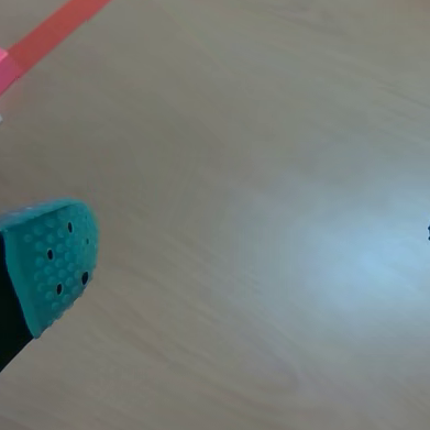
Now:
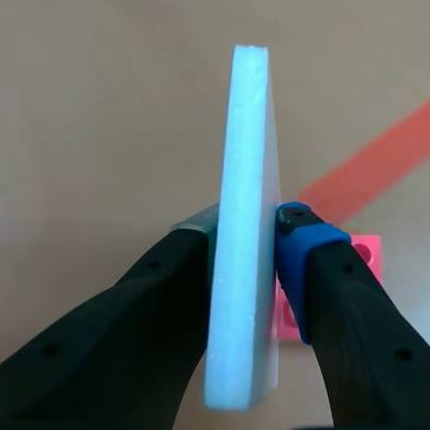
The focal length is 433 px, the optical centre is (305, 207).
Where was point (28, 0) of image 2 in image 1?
out of view
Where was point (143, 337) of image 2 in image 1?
on the gripper
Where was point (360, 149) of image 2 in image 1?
[73, 1]
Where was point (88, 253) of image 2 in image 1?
out of view
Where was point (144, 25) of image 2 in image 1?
out of view
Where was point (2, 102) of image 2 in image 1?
out of view
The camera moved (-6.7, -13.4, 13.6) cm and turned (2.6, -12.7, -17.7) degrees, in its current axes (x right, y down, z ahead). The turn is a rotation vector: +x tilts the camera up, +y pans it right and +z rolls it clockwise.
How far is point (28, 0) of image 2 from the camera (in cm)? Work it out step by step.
Match in image 1: out of view, so can't triangulate
Depth ≈ 20.1 cm
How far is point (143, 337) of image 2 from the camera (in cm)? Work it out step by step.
Match in image 1: it moves with the camera, so can't triangulate
Depth ≈ 7.8 cm
